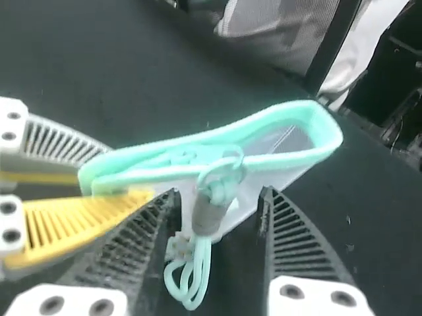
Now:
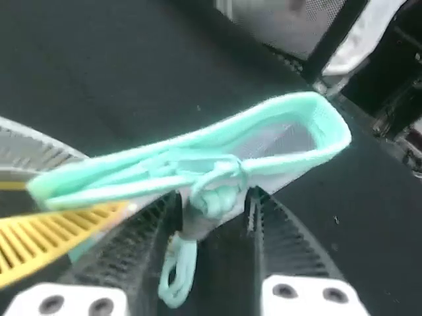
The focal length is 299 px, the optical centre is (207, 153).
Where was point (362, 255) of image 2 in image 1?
[377, 253]
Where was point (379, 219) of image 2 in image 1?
[392, 217]
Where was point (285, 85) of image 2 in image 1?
[288, 98]
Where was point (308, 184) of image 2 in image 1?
[318, 187]
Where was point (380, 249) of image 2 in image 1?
[396, 246]
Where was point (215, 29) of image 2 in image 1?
[219, 53]
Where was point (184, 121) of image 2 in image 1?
hidden
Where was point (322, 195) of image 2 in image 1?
[333, 196]
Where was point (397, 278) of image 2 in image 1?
[415, 273]
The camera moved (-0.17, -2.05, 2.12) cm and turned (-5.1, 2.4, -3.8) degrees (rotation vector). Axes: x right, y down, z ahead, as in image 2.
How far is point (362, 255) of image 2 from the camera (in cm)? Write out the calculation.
In image 1: (377, 253)
Lens distortion: small
Corrected for the turn = (377, 253) rotated by (5.1, -2.4, 3.8) degrees = (351, 232)
Shift in y = 232 - 255 = -23 px
Pixels from centre = 232 - 153 = 79 px
Depth = (focal length * move down - pixels from centre * move ahead) / shift = (299 * (-2.05) - 79 * 2.12) / (-23) = (-612.95 - 167.48) / (-23) = -780.43 / (-23) = 33.9 cm
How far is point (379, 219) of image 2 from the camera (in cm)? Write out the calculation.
In image 1: (392, 217)
Lens distortion: small
Corrected for the turn = (392, 217) rotated by (5.1, -2.4, 3.8) degrees = (369, 200)
Shift in y = 200 - 219 = -19 px
Pixels from centre = 200 - 153 = 47 px
Depth = (focal length * move down - pixels from centre * move ahead) / shift = (299 * (-2.05) - 47 * 2.12) / (-19) = (-612.95 - 99.64) / (-19) = -712.59 / (-19) = 37.5 cm
